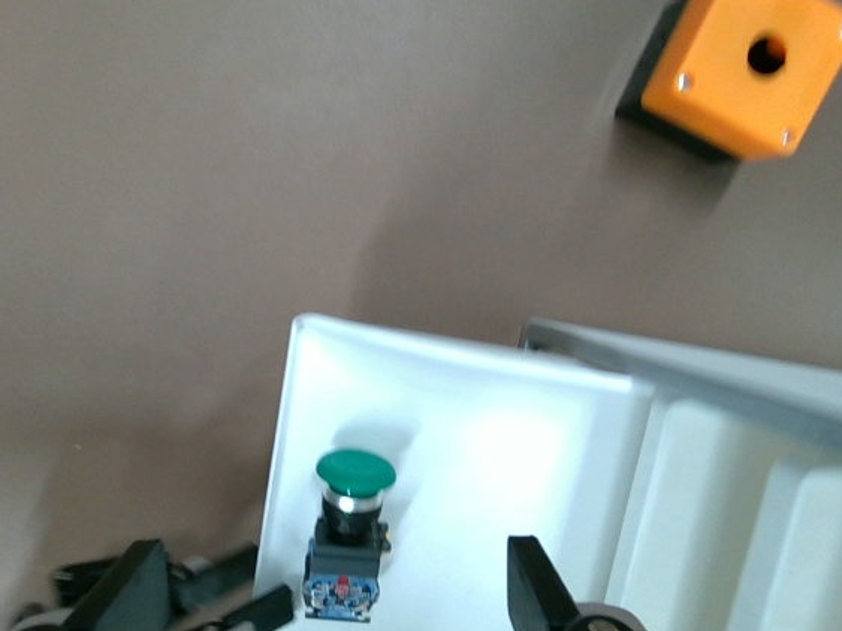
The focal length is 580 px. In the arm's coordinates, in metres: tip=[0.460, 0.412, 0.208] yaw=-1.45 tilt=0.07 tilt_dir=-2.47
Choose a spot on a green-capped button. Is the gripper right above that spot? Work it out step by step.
Green-capped button: at (356, 473)
Spot straight below the gripper: (340, 410)
Offset right in the image ≈ 0.007 m
Offset up in the image ≈ -0.023 m
Image right, in the arm's axes = (cos(yaw), sin(yaw)) = (cos(-1.45), sin(-1.45)) = (0.121, -0.993)
Image up, in the arm's axes = (-sin(yaw), cos(yaw)) = (0.993, 0.121)
Move = offset right * image right + offset up * image up = 0.007 * (0.121, -0.993) + (-0.023) * (0.993, 0.121) = (-0.022, -0.010) m
Target = tip + move = (0.460, 0.412) + (-0.022, -0.010) = (0.438, 0.402) m
Distance to move = sqrt((-0.022)^2 + (-0.010)^2) = 0.024 m
Lined up (within 0.02 m)? 0.024 >= 0.02, so no
